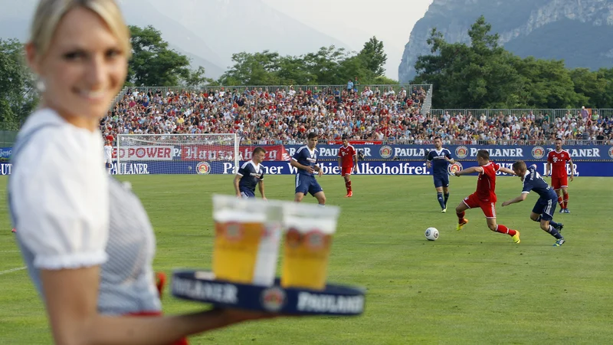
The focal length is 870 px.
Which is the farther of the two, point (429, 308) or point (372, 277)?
point (372, 277)

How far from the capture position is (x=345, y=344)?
27.1ft

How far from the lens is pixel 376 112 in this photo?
205 ft

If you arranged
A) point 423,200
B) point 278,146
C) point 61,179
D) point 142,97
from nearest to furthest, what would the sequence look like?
point 61,179, point 423,200, point 278,146, point 142,97

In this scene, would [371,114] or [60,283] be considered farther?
[371,114]

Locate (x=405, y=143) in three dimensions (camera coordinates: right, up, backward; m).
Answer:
(6.29, 1.82, -55.09)

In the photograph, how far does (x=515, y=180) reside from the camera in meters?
47.2

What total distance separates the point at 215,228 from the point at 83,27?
1.94 ft

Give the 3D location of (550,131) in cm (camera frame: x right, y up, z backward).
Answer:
(1652, 278, -5881)

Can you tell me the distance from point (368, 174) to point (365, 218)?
30933 mm

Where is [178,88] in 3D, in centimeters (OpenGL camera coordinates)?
(-979, 640, -6625)

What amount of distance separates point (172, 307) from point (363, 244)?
7263 mm

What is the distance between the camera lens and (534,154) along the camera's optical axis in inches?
2100

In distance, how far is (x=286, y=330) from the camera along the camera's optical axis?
8898 millimetres

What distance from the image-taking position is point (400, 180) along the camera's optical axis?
44906 millimetres

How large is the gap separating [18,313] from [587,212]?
64.2 ft

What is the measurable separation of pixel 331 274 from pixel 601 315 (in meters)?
4.17

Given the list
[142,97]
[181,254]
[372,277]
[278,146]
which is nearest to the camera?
[372,277]

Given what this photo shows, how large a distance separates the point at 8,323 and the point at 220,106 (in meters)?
55.3

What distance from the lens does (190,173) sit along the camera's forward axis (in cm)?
5359

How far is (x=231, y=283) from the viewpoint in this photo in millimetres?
2029

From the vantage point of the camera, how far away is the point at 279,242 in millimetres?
2203

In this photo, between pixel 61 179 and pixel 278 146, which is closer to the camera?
pixel 61 179
